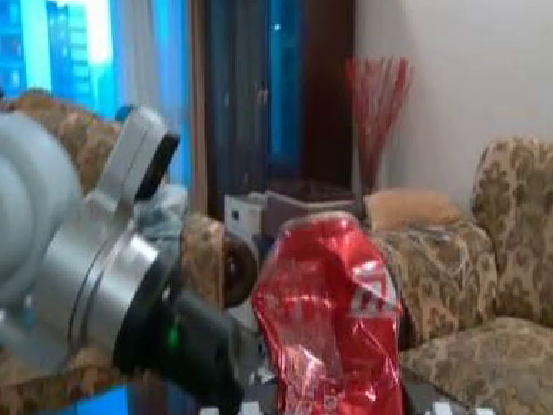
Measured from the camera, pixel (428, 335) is 5.0 ft away.
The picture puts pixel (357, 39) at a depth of 9.7 ft.
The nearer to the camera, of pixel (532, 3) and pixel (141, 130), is pixel (141, 130).
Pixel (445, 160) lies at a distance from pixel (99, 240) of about 7.7 ft.
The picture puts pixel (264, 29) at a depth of 10.4 ft.
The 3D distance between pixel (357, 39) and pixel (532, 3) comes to 3.8 ft.
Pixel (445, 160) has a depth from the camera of 7.9 ft.
